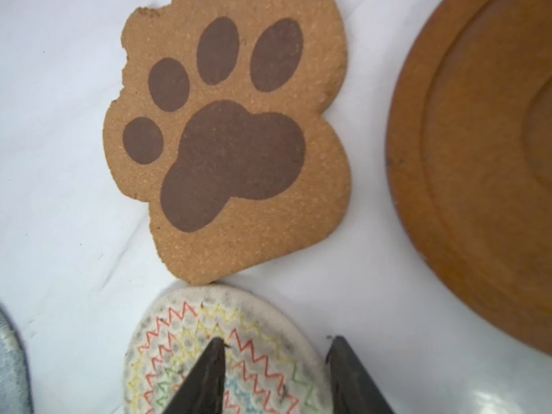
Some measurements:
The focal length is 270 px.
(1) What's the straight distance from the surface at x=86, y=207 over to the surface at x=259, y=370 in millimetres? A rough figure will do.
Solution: 119
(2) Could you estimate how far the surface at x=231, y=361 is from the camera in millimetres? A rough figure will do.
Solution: 103
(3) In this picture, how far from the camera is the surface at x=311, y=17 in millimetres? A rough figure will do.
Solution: 92
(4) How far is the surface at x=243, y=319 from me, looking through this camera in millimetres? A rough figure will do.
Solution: 102
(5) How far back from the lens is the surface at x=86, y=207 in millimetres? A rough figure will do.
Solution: 142
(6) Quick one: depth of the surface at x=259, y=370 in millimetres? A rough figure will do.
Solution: 99
